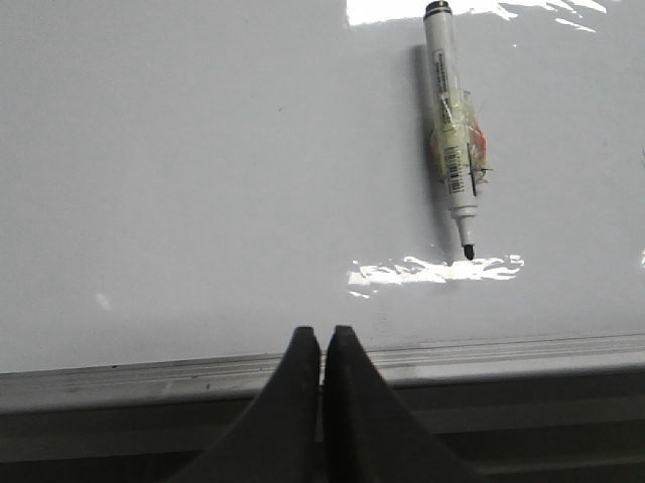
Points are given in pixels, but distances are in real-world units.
the spot at (581, 364) distance from the spot at (21, 260)	29.3 centimetres
white marker pixel	(448, 121)
